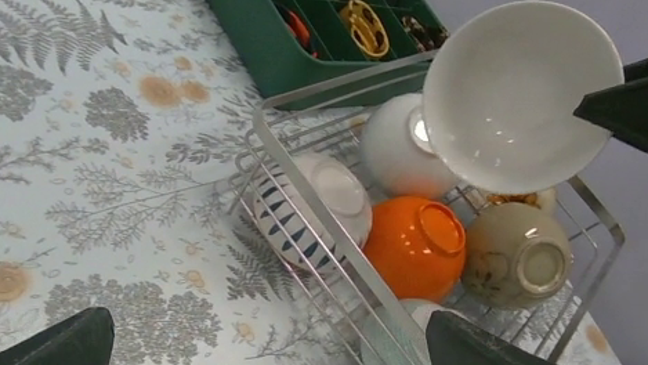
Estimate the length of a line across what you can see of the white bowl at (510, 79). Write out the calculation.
True size: about 11.4 cm
Edges: (496, 191), (543, 2)
Apparent size = sqrt((543 - 496)^2 + (191 - 2)^2) = 195 px
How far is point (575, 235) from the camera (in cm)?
76.6
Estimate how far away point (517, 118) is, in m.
0.362
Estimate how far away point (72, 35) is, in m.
0.507
